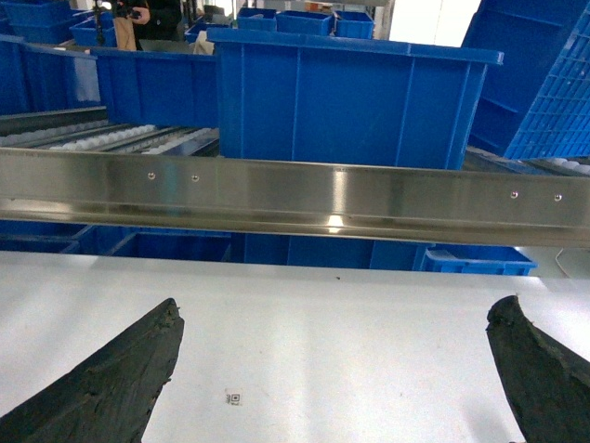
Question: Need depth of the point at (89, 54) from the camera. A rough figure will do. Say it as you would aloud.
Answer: ninety-one centimetres

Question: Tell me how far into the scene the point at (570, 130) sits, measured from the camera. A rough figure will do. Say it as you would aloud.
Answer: seventy-two centimetres

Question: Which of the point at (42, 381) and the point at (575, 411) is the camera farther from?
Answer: the point at (42, 381)

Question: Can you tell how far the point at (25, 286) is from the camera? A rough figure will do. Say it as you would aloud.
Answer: fifty-two centimetres

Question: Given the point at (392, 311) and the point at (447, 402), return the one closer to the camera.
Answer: the point at (447, 402)

